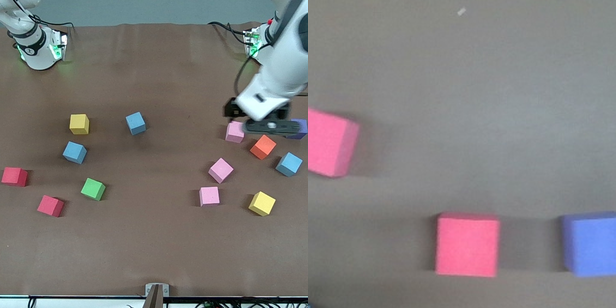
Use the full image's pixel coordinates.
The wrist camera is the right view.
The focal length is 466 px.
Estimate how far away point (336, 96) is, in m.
0.526
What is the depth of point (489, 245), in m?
0.479
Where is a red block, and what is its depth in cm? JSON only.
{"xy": [467, 243], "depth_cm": 48.0}
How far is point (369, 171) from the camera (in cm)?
53.5
